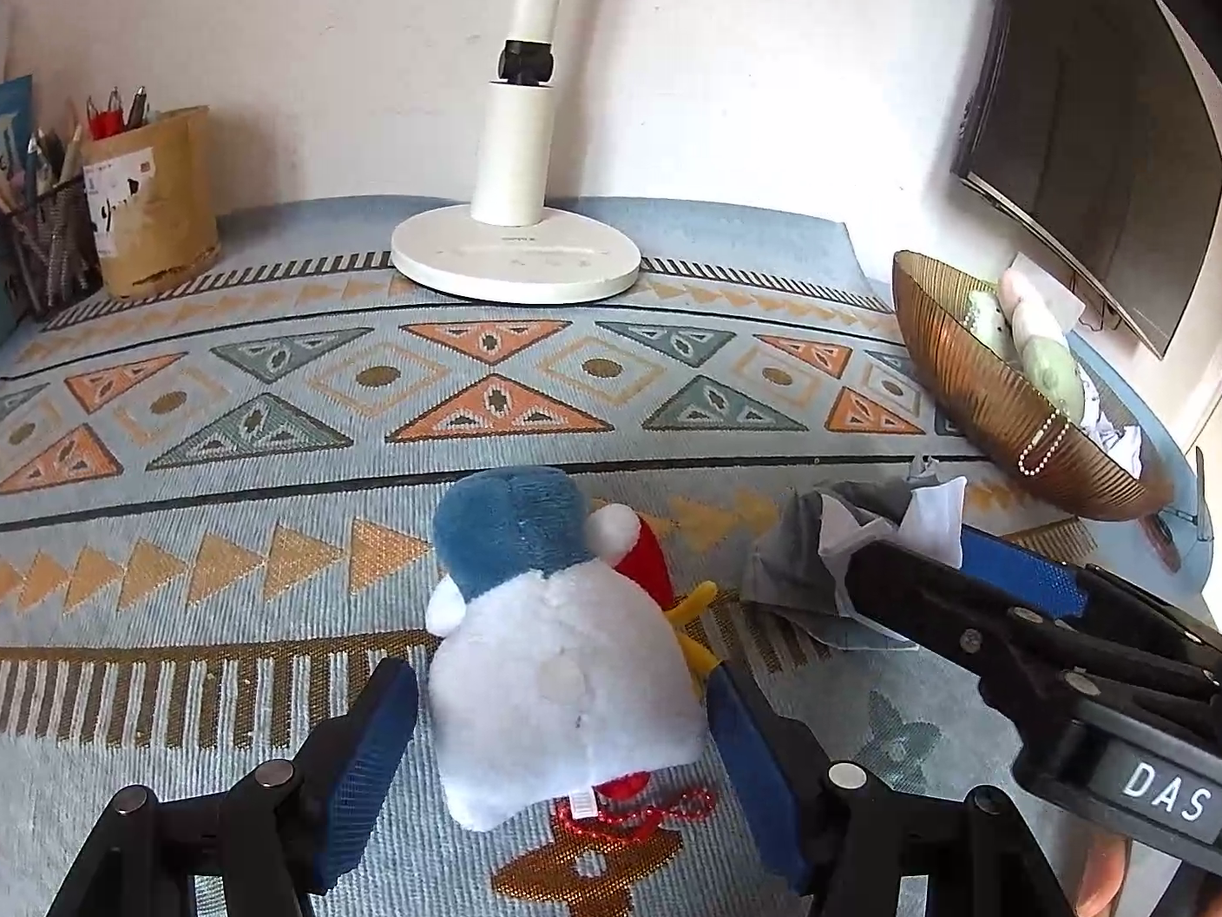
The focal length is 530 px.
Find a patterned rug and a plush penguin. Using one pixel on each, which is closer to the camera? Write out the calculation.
Patterned rug: pixel (160, 558), depth: about 13.8 cm
Plush penguin: pixel (561, 688), depth: about 9.5 cm
Depths: 9.5 < 13.8
Closer: plush penguin
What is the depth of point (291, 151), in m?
0.289
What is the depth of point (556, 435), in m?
0.200
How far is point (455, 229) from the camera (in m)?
0.296
